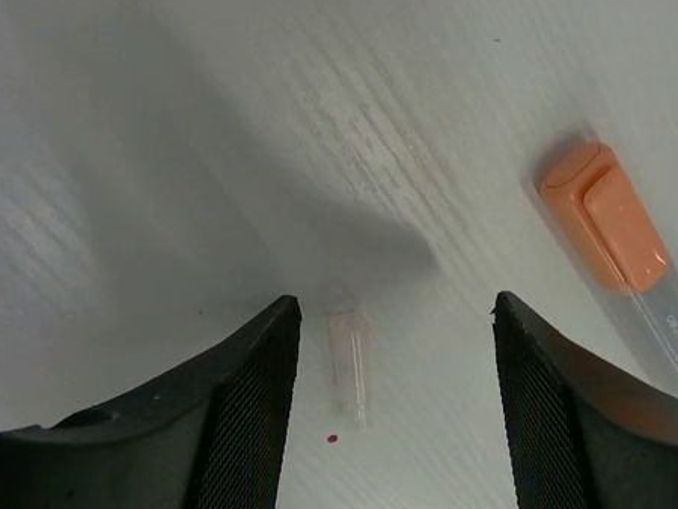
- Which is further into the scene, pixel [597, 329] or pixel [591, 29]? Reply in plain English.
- From the camera's viewpoint, the farther of pixel [597, 329] and pixel [591, 29] is pixel [597, 329].
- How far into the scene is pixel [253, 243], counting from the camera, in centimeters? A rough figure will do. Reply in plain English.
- Measured from the camera, pixel [253, 243] is 15 centimeters away.
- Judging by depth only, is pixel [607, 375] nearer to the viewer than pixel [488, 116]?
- Yep.
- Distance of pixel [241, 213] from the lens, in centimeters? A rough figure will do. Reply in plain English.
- Measured from the camera, pixel [241, 213] is 14 centimeters away.
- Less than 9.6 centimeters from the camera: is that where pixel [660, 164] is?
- Nope.
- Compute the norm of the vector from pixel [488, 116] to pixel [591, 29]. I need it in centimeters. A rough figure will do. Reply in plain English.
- The vector from pixel [488, 116] to pixel [591, 29] has a length of 4 centimeters.
